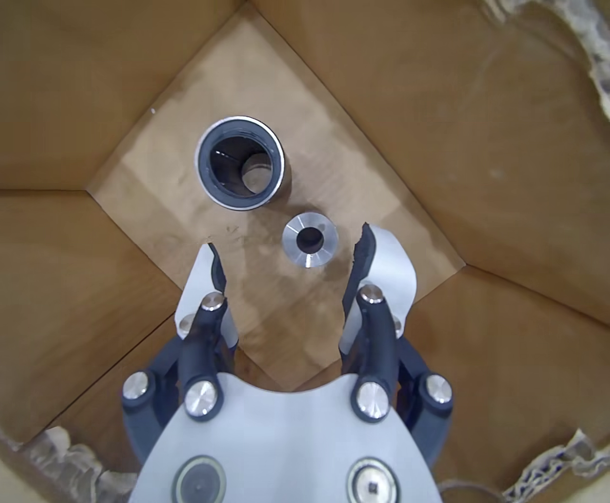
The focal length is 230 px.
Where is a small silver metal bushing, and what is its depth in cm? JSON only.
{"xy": [308, 240], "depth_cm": 15.5}
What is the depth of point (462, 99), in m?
0.081
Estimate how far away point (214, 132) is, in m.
0.122
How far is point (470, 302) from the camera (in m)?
0.163
